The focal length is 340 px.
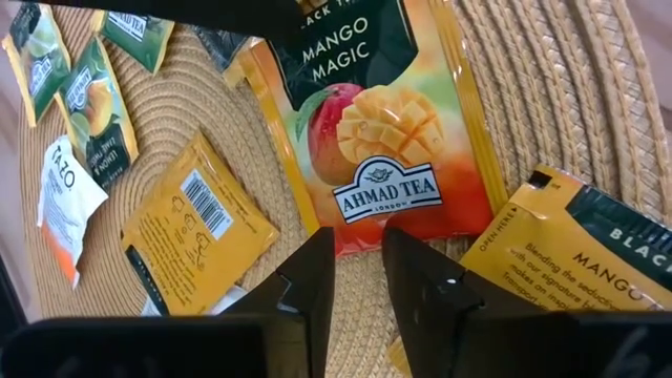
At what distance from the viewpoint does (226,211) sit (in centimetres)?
14.0

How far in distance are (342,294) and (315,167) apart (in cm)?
4.4

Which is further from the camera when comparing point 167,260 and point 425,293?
point 167,260

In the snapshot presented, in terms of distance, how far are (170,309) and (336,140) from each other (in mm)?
116

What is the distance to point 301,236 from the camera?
125 millimetres

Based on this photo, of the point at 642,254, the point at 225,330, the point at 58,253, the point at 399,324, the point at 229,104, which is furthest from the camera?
the point at 58,253

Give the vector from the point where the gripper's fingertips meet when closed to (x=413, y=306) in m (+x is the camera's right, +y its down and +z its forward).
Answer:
(0.009, 0.010, -0.025)

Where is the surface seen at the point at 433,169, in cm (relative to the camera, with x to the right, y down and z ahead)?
(2.7, -0.6, 9.5)

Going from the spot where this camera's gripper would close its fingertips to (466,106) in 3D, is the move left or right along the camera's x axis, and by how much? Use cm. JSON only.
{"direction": "right", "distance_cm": 2.4}

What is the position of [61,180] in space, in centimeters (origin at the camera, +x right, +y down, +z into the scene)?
(-16.6, -0.6, 20.7)

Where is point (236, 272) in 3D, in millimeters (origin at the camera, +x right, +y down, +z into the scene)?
(-39, 33, 138)

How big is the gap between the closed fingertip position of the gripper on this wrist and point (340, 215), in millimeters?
13

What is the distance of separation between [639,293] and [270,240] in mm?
107

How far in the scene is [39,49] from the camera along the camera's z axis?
0.731 feet

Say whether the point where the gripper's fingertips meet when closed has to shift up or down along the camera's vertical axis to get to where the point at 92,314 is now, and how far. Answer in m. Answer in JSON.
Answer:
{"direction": "down", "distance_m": 0.059}

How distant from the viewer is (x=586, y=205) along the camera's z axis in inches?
3.09

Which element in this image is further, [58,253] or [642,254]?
[58,253]

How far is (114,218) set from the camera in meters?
0.189

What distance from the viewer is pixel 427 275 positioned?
7.6 cm

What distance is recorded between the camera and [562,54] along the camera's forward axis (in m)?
0.084

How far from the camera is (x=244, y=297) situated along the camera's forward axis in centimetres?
6.4

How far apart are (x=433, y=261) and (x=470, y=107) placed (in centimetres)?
4.2

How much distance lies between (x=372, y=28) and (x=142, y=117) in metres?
0.131

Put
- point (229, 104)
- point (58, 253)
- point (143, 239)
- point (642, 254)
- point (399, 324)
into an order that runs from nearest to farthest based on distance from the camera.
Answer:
point (642, 254), point (399, 324), point (229, 104), point (143, 239), point (58, 253)

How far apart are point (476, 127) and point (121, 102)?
6.82 inches

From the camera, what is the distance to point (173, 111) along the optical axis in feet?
0.518

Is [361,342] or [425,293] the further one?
[361,342]
